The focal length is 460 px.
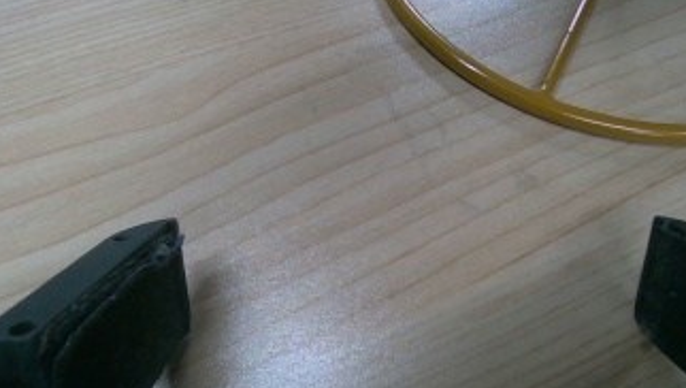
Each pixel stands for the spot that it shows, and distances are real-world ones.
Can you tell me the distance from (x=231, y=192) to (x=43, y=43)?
9.1cm

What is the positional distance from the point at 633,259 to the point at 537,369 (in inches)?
1.55

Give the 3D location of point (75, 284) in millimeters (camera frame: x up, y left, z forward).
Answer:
(-13, 37, 65)

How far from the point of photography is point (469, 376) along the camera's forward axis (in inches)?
4.10

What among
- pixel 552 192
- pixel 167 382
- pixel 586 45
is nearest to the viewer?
pixel 167 382

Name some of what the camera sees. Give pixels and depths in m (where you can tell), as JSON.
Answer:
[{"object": "yellow wire ring", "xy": [572, 114]}, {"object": "tabletop", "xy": [337, 273], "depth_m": 0.117}]

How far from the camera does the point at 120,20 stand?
0.537 ft

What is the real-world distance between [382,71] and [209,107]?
0.06m

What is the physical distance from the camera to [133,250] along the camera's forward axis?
0.243 ft

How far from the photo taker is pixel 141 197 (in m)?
0.13

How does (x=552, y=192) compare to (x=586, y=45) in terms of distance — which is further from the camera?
(x=586, y=45)

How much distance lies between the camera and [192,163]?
135 mm

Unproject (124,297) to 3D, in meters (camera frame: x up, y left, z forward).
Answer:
(-0.015, 0.032, 0.069)

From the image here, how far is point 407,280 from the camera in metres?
0.12

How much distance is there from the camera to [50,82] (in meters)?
0.15

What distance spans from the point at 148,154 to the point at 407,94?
7.9 centimetres

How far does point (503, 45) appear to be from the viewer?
0.15 m

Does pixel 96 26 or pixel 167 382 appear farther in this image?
pixel 96 26
